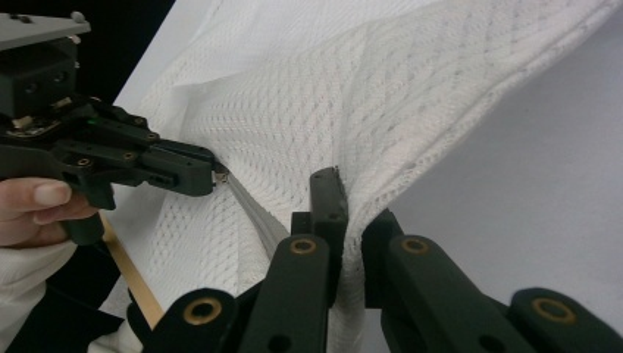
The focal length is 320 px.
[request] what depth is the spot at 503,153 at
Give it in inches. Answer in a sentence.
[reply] In this image, the depth of the spot at 503,153 is roughly 5.3 in.
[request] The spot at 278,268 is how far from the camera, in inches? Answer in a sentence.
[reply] The spot at 278,268 is at a depth of 2.6 in.
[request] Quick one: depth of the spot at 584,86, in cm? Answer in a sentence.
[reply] The spot at 584,86 has a depth from the camera of 12.8 cm.
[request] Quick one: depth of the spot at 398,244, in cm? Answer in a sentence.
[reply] Looking through the camera, the spot at 398,244 is about 7.2 cm away.
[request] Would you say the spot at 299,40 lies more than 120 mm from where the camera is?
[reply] Yes.
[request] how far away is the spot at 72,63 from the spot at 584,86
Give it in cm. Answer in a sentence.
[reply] A straight line from the spot at 584,86 to the spot at 72,63 would be 26.0 cm long.
